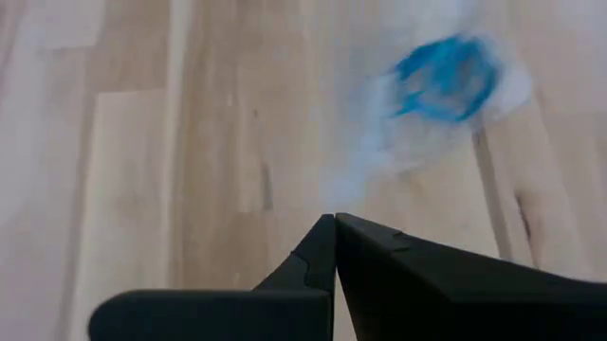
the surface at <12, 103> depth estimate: 7.4 inches
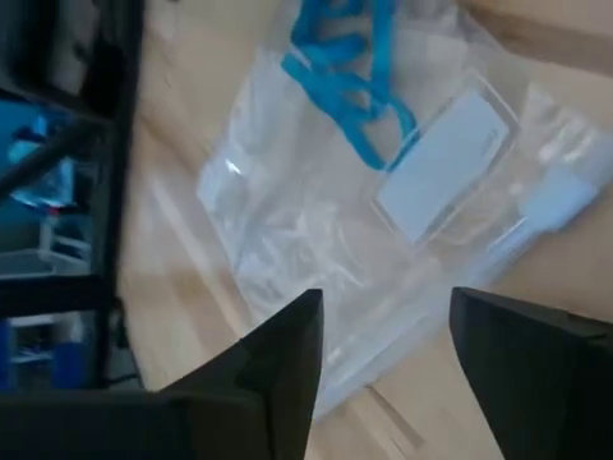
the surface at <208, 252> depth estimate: 10.1 inches
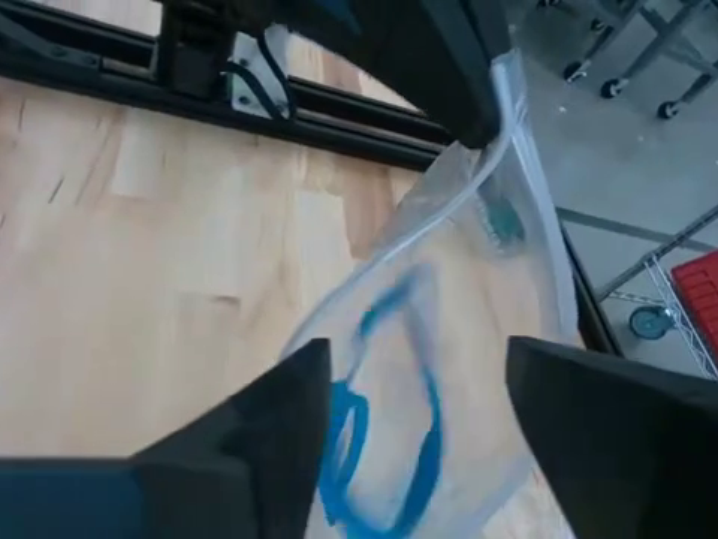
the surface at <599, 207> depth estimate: 83.1 inches
